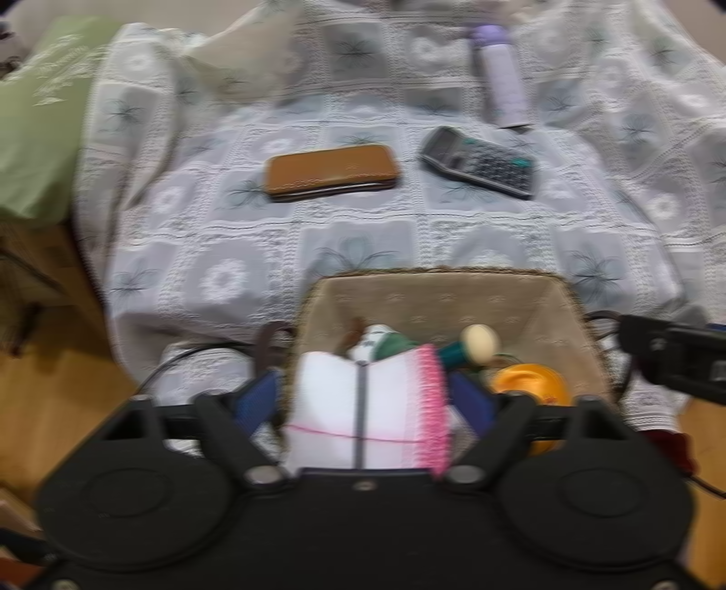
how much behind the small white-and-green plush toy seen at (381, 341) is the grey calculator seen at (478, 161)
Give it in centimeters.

about 11.4 centimetres

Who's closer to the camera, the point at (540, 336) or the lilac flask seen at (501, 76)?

the point at (540, 336)

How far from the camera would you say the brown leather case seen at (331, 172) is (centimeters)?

about 35.8 centimetres

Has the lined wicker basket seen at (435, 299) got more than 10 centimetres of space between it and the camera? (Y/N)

Y

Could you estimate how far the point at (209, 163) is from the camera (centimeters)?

about 41.1 centimetres

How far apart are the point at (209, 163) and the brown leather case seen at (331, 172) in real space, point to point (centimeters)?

about 19.3 centimetres

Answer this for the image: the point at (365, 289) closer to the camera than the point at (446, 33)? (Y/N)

Y

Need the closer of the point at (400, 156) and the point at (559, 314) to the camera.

the point at (559, 314)

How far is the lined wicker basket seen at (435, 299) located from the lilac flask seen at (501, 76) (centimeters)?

about 42.0 centimetres

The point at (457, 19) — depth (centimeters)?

about 41.4 centimetres

